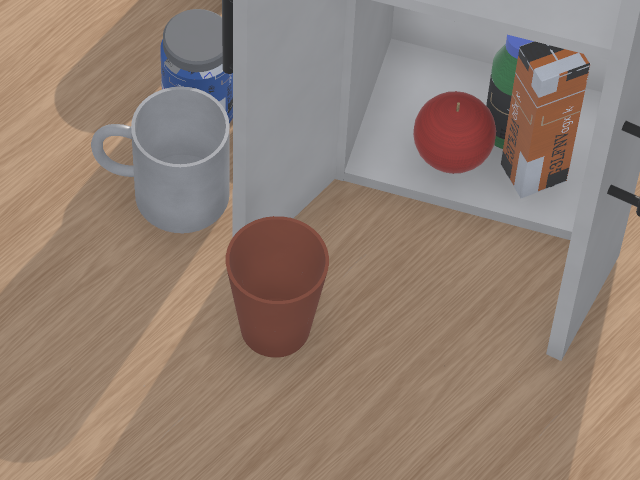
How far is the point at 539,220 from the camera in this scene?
7.142ft

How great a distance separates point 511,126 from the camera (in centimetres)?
214.6

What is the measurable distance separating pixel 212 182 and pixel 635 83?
0.438 m

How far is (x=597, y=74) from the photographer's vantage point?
2.233 meters

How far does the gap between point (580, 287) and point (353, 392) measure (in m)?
0.212

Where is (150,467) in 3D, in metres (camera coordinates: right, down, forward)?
(-0.138, 0.185, 2.054)

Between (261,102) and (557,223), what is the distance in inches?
13.06

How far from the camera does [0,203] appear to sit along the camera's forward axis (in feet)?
7.171

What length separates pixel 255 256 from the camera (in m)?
2.087

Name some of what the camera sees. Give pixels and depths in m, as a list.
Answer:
- cup (276, 274): 2.113 m
- box (543, 116): 2.089 m

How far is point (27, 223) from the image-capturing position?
2176 millimetres

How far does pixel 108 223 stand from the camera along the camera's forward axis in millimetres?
2178

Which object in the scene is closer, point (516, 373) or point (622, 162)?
point (622, 162)

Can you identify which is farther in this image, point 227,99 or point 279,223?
point 227,99

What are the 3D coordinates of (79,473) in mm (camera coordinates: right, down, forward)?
(-195, 189, 2049)

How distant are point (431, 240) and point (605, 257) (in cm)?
16.5

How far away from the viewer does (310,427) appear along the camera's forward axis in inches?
81.81
